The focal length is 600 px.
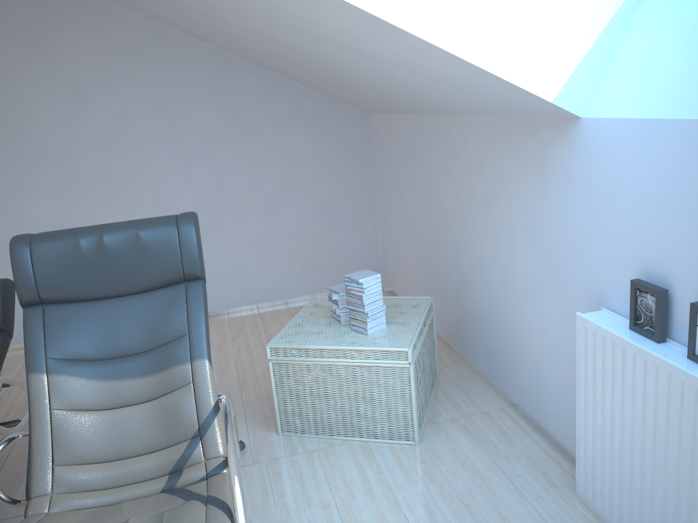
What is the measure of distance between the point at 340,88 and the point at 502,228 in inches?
68.1

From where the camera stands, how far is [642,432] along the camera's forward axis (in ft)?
6.59

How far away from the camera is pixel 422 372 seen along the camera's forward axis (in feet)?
10.4

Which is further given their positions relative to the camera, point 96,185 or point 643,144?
point 96,185

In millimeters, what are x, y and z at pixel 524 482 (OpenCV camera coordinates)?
(752, 947, 2589)

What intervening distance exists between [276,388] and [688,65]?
226 cm

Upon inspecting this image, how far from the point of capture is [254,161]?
15.9ft

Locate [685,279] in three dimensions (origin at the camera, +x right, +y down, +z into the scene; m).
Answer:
(1.05, 0.06, 1.88)

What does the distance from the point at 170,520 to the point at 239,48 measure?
3.24 m

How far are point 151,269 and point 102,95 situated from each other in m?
2.56

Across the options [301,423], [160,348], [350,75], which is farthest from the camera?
[350,75]

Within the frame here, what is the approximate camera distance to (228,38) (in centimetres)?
387

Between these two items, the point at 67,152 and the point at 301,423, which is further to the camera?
the point at 67,152

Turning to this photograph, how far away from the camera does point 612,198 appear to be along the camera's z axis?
2160 millimetres

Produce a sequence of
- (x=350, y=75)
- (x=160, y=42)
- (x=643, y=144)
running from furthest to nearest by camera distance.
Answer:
(x=160, y=42) → (x=350, y=75) → (x=643, y=144)

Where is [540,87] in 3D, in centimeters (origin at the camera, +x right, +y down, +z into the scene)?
(70, -63, 220)

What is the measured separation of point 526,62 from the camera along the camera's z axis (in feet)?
7.09

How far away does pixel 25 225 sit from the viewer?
4554 mm

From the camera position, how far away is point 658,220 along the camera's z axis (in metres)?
1.96

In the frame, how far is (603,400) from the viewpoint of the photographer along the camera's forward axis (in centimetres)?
219

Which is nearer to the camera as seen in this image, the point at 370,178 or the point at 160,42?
the point at 160,42

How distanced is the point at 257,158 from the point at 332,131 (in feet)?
2.13

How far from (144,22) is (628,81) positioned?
11.7 feet
